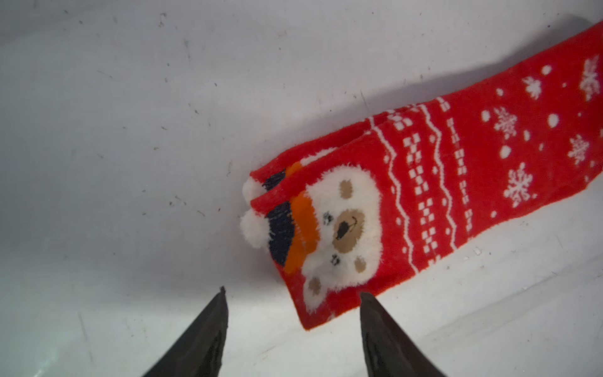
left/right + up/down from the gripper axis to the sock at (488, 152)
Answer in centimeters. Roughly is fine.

Right by 10 centimeters, then up by 5 centimeters.

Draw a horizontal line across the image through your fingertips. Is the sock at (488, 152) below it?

No.

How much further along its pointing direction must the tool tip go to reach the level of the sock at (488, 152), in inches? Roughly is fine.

About 2 inches.

